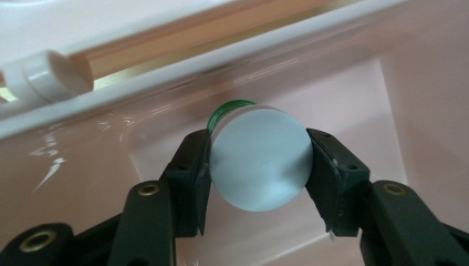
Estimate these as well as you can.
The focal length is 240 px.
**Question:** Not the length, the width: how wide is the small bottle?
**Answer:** 3.7 centimetres.

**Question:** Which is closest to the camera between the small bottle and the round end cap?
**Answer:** The round end cap.

